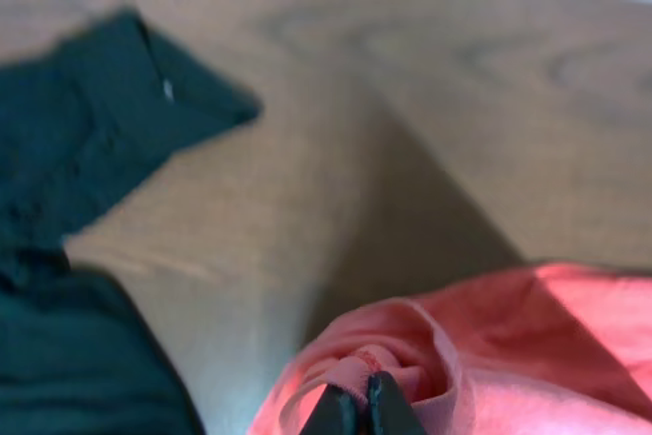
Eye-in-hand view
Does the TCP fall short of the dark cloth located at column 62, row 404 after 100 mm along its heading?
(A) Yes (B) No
A
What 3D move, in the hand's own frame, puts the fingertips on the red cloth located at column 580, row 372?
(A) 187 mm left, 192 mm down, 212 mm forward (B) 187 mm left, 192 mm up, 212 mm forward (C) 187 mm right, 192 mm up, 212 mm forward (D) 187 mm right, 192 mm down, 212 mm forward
D
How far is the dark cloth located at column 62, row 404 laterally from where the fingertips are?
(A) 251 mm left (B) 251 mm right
A
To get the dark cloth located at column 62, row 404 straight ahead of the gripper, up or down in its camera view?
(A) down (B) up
A
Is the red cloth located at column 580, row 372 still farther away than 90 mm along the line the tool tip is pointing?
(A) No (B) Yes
B
